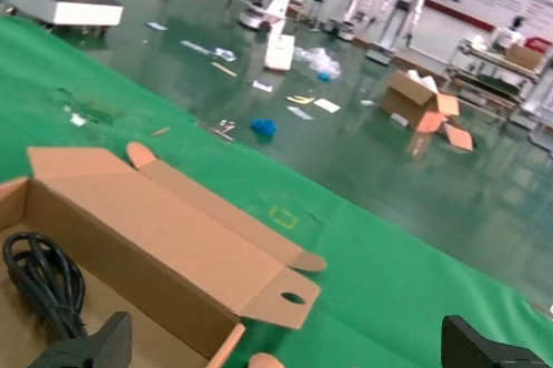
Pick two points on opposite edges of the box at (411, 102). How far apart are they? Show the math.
Real size ~ 57.7 cm
Endpoints: (388, 91), (444, 118)
Size in the image = sqrt((444 - 388)**2 + (118 - 91)**2) = 62 px
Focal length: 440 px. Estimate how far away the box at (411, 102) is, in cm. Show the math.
Depth = focal length * real size / size in the image = 440 * 57.7 / 62 = 409.5 cm
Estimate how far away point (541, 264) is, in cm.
264.2
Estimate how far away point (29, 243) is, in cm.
37.7
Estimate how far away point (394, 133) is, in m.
3.896
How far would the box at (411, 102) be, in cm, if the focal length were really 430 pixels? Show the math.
Depth = focal length * real size / size in the image = 430 * 57.7 / 62 = 400.2 cm
